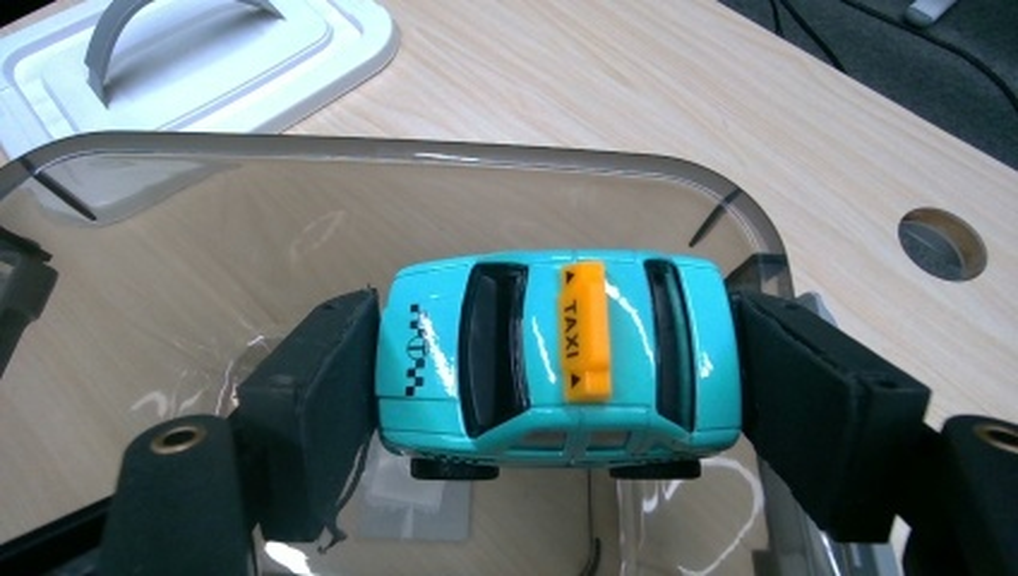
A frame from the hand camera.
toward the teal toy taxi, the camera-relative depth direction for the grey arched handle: closer
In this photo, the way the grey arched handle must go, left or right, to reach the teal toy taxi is right.
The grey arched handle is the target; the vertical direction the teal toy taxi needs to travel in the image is up.
